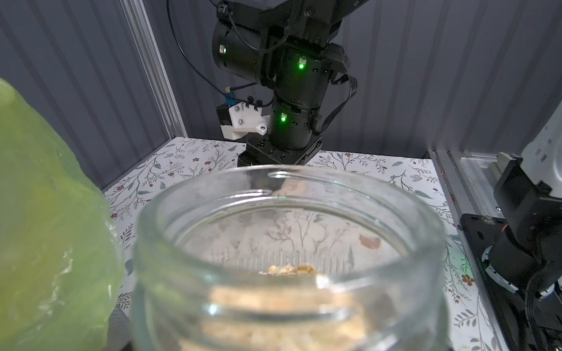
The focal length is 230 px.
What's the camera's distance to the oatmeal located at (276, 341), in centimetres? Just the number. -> 5.4
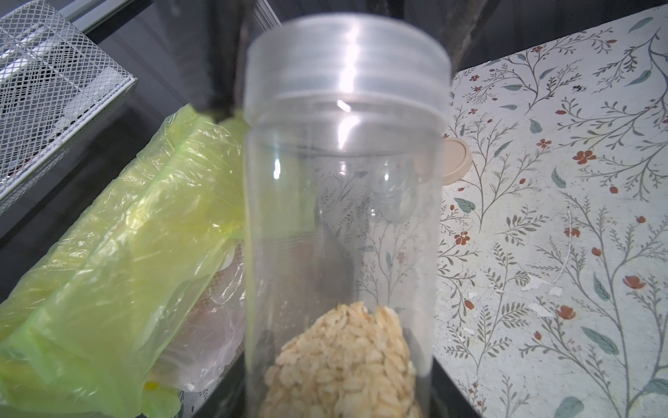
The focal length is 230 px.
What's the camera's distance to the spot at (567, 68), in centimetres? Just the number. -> 35.8
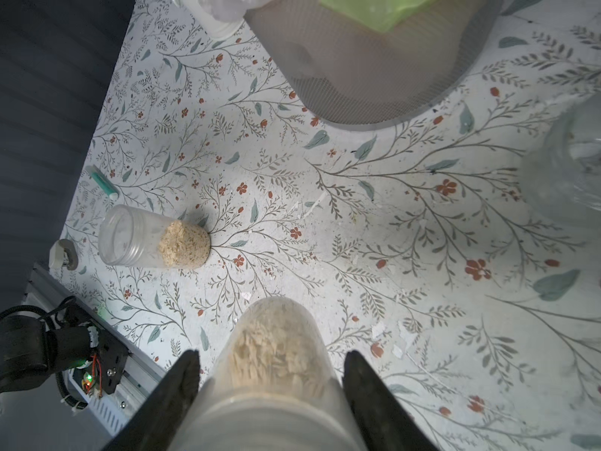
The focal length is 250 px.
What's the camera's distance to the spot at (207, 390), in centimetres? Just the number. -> 7.7
